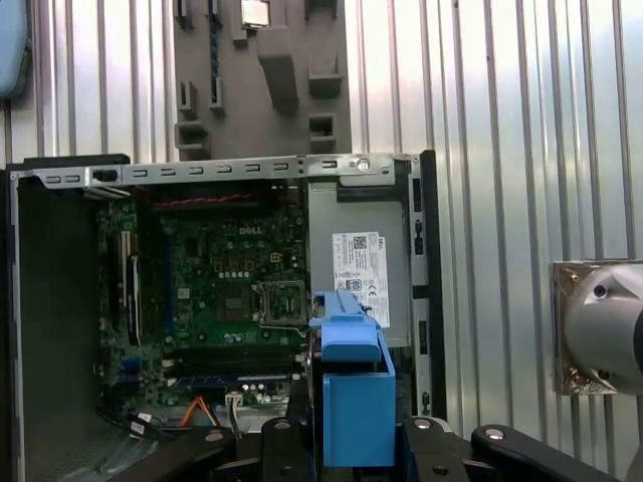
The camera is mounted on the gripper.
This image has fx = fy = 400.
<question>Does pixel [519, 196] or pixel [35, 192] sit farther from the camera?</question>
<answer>Of the pair pixel [519, 196] and pixel [35, 192], the one farther out is pixel [519, 196].</answer>
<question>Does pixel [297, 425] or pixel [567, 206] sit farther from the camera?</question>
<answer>Of the pair pixel [297, 425] and pixel [567, 206], the one farther out is pixel [567, 206].</answer>
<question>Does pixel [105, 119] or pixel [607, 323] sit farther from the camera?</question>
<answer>Of the pair pixel [105, 119] and pixel [607, 323], the one farther out is pixel [105, 119].</answer>
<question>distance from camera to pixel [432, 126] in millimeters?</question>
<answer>Looking through the camera, pixel [432, 126] is about 487 mm away.</answer>
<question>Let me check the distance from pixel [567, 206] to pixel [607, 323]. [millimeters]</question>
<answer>The Euclidean distance from pixel [567, 206] to pixel [607, 323] measures 147 mm.</answer>
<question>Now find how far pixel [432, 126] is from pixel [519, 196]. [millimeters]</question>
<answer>A straight line from pixel [519, 196] to pixel [432, 126] would be 137 mm long.</answer>
